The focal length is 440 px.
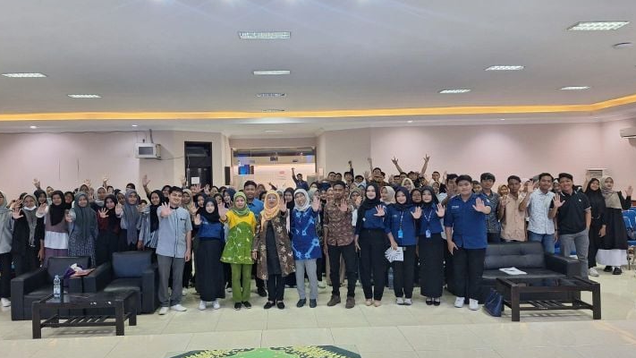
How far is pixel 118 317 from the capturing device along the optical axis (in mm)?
4660

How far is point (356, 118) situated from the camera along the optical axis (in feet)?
40.0

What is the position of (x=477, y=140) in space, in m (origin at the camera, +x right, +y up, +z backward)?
(4.77, 1.14, -13.24)

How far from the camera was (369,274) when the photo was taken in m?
5.82

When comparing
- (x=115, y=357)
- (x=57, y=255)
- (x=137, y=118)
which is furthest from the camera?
(x=137, y=118)

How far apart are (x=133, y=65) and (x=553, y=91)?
8.39 metres

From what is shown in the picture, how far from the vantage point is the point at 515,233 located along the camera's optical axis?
6.54m

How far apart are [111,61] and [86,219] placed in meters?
2.33

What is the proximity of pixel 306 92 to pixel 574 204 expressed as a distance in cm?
509

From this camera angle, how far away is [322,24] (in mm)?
4828

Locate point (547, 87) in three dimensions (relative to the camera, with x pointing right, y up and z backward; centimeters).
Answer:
(464, 185, -896)

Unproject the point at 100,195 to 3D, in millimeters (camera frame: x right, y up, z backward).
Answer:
(-3836, -291, -7567)

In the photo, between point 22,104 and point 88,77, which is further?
point 22,104

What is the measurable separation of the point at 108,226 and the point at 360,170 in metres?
8.27

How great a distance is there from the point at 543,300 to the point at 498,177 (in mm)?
8492

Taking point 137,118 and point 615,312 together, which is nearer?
point 615,312

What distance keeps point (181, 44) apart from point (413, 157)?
29.8 feet

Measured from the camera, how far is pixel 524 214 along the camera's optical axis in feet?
21.6

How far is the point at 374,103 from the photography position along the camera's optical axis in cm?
1050

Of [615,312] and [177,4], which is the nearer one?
[177,4]

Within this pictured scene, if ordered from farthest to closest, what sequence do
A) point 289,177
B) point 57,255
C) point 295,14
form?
point 289,177 > point 57,255 > point 295,14

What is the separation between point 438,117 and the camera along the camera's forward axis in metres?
12.4

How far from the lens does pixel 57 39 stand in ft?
16.3
